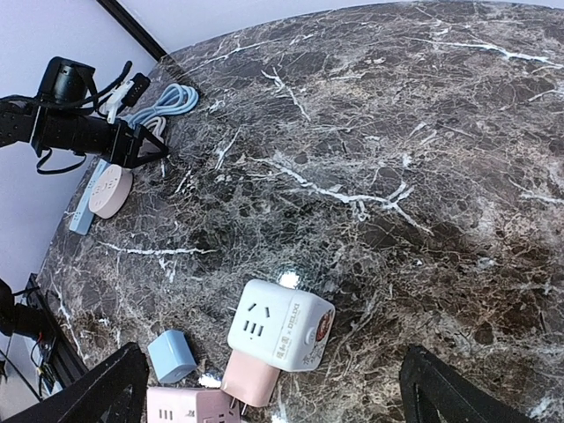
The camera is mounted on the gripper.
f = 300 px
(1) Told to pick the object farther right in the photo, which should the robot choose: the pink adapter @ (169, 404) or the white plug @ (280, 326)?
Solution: The white plug.
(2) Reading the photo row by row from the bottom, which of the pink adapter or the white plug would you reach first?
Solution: The pink adapter.
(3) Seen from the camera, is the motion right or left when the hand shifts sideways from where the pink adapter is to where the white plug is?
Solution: Right.
